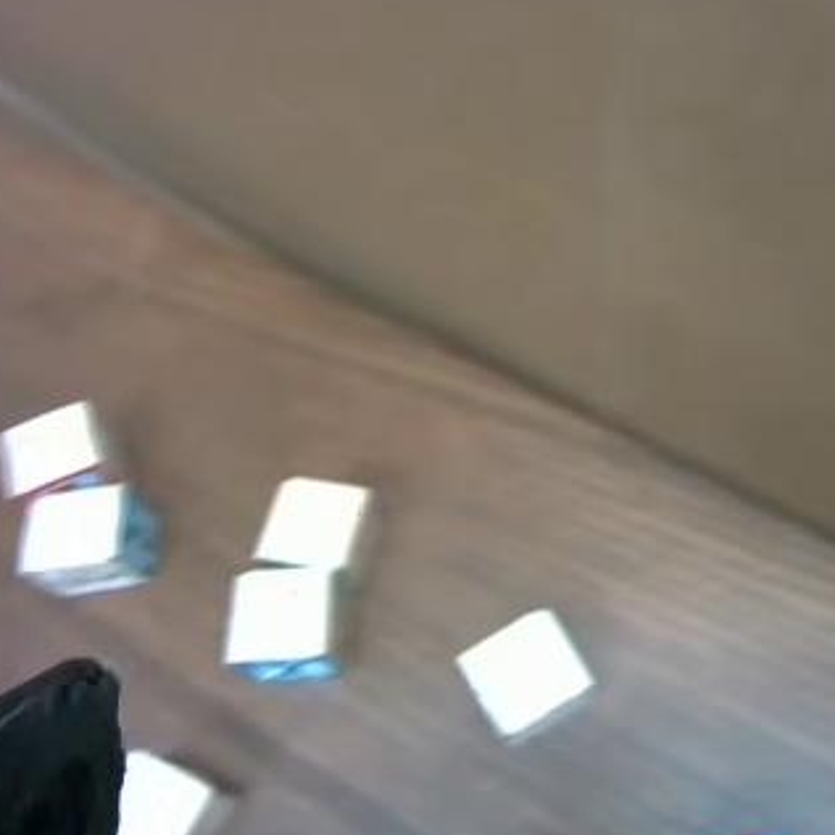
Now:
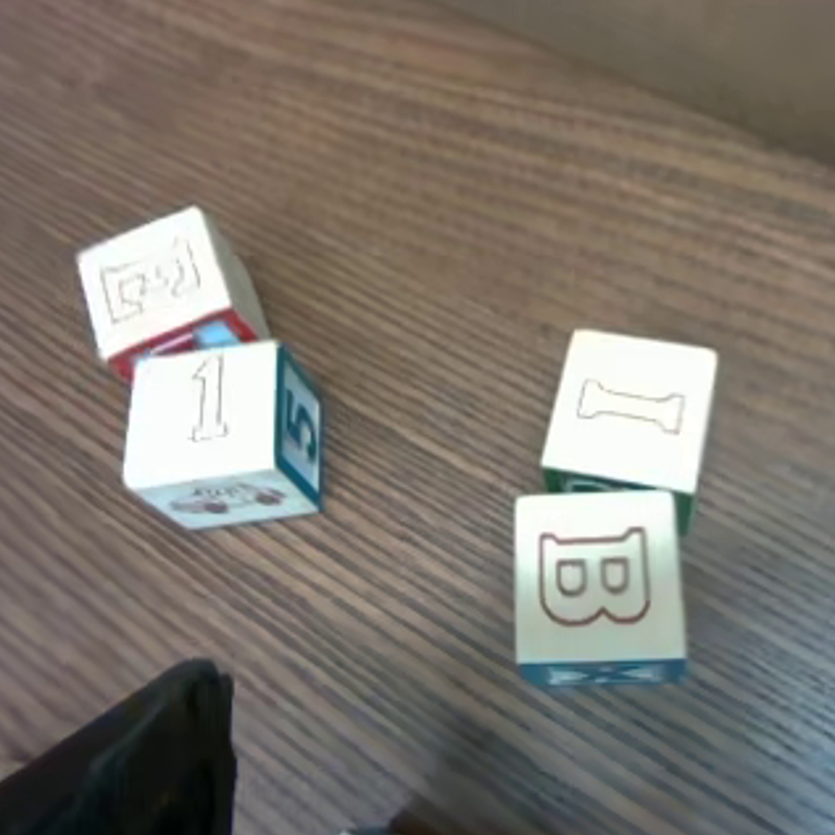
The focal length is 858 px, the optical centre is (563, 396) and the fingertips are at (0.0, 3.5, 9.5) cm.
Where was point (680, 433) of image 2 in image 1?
[339, 537]
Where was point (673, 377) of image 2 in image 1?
[338, 506]
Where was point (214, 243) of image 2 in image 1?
[91, 424]
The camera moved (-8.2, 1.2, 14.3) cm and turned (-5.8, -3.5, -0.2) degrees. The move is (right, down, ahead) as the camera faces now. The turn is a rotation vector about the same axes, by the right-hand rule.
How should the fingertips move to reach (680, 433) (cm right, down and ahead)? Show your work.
Match in image 1: (339, 537)
Lens distortion: small
With the camera's turn undone = (339, 537) rotated by (5.8, 3.5, 0.2) degrees = (396, 447)
Disparity in x = 396 - 680 = -284 px
Pixels from centre = 396 - 563 = -167 px
Depth = (focal length * move right - pixels from centre * move ahead) / disparity = (858 * (-8.2) - (-167) * 14.3) / (-284) = (-7035.6 - (-2388.1)) / (-284) = -4647.5 / (-284) = 16.4 cm
Right of the camera = (x - centre x) * depth / focal length = (680 - 563) * 16.4 / 858 = 2.2 cm
Down from the camera = (y - centre y) * depth / focal length = (433 - 396) * 16.4 / 858 = 0.7 cm
From the fingertips = (right, down, depth) - fingertips = (2.2, 0.7, 16.4) - (0.0, 3.5, 9.5) = (2.2, -2.8, 6.9) cm
Would the fingertips close on that exact spot? no
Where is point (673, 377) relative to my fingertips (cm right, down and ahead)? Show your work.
Match in image 1: (338, 506)
Lens distortion: small
With the camera's turn undone = (338, 506) rotated by (5.8, 3.5, 0.2) degrees = (395, 417)
Disparity in x = 395 - 673 = -278 px
Pixels from centre = 395 - 563 = -168 px
Depth = (focal length * move right - pixels from centre * move ahead) / disparity = (858 * (-8.2) - (-168) * 14.3) / (-278) = (-7035.6 - (-2402.4)) / (-278) = -4633.2 / (-278) = 16.7 cm
Right of the camera = (x - centre x) * depth / focal length = (673 - 563) * 16.7 / 858 = 2.1 cm
Down from the camera = (y - centre y) * depth / focal length = (377 - 396) * 16.7 / 858 = -0.4 cm
From the fingertips = (right, down, depth) - fingertips = (2.1, -0.4, 16.7) - (0.0, 3.5, 9.5) = (2.1, -3.9, 7.2) cm
Would the fingertips close on that exact spot? no
